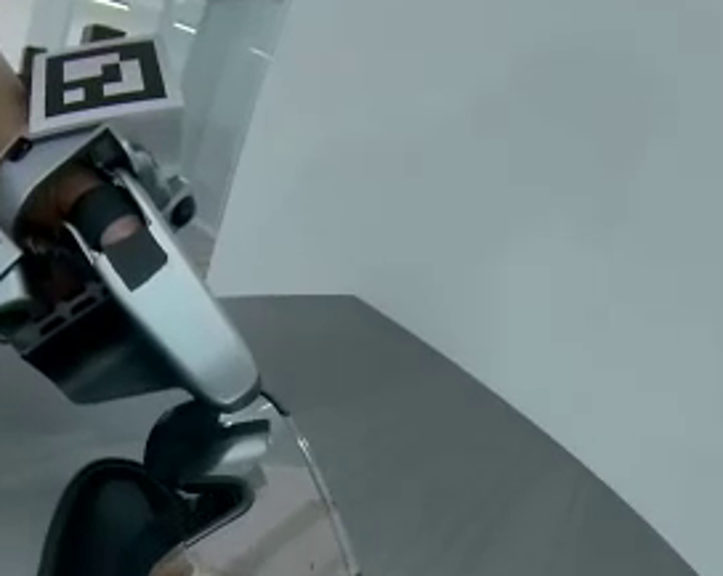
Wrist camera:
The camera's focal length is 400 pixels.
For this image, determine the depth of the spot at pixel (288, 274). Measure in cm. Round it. The spot at pixel (288, 274) appears at a camera distance of 82 cm.
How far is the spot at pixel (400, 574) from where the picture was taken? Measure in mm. From the lens, the spot at pixel (400, 574) is about 221 mm away.
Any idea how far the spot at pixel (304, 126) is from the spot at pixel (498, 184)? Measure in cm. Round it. The distance of the spot at pixel (304, 126) from the spot at pixel (498, 184) is about 39 cm.
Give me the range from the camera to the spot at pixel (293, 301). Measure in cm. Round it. The z-distance from the camera to the spot at pixel (293, 301) is 57 cm.
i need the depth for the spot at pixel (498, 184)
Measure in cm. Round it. The distance from the camera to the spot at pixel (498, 184) is 61 cm.
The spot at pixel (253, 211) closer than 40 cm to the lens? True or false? False
